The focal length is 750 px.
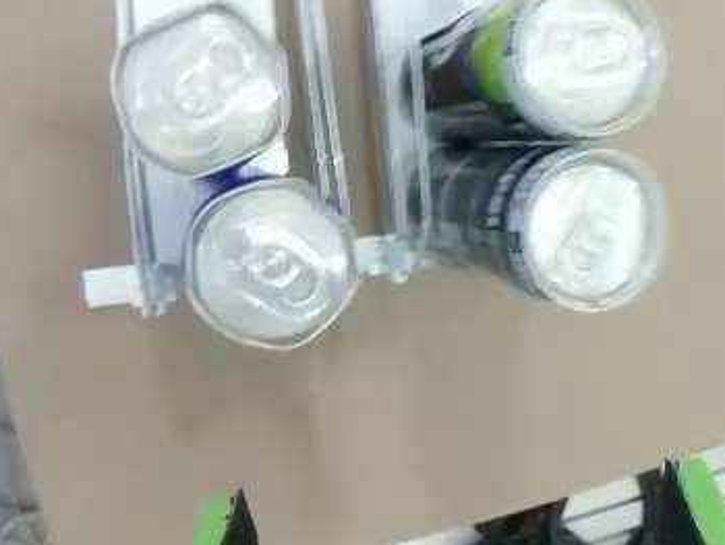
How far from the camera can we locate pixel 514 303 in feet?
1.289

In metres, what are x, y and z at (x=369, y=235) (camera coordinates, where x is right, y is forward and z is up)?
(0.003, 0.369, 0.018)

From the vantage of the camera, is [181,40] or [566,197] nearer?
[181,40]

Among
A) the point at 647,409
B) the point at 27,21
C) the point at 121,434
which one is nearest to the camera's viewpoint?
the point at 27,21

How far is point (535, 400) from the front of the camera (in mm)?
404

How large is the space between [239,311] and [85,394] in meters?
0.174

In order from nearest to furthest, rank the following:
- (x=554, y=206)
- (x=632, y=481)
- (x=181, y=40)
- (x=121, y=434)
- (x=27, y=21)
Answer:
1. (x=181, y=40)
2. (x=554, y=206)
3. (x=27, y=21)
4. (x=121, y=434)
5. (x=632, y=481)

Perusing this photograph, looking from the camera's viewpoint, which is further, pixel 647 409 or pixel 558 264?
pixel 647 409

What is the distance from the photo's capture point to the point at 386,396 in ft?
1.264

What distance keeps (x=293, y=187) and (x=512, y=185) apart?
0.243ft

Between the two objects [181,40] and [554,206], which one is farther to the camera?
[554,206]

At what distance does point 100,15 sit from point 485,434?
0.294m

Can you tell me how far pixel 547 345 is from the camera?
40.1 centimetres

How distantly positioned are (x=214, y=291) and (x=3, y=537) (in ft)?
4.262

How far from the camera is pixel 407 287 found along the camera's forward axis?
1.242ft

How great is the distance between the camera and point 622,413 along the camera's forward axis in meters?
0.419

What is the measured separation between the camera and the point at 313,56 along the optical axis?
1.150 feet

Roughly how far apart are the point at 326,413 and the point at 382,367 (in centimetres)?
3.7

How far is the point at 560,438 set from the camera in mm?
411

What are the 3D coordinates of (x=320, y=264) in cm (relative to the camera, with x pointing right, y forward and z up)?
(-1.3, 22.0, 0.2)

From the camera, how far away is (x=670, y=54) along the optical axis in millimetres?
393

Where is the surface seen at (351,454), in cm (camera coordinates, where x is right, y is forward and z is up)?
(-0.7, 38.6, -9.6)

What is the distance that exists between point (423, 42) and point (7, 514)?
4.152 feet
